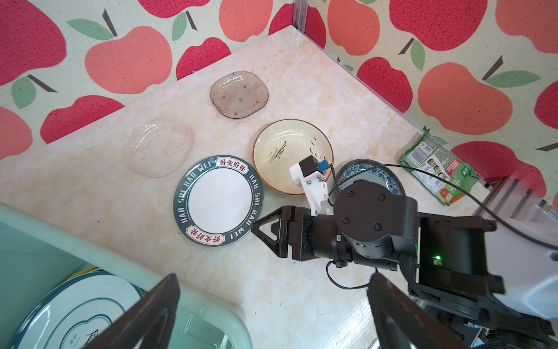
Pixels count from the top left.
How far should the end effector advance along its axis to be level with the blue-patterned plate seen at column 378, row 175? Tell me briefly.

Close to 32.4 cm.

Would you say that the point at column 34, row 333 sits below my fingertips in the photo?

Yes.

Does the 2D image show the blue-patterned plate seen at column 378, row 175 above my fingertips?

Yes.

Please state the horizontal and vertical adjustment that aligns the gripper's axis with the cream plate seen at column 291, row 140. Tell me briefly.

Go 4.7 cm right and 6.3 cm down.

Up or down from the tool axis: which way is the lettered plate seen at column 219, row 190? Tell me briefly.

Shift down.

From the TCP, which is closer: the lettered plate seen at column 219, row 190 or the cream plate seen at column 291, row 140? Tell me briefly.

Looks like the lettered plate.

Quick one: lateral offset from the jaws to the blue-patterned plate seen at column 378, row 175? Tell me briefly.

Should be 23.9 cm right.

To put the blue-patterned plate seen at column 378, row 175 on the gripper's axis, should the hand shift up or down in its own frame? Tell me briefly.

The gripper should go down.

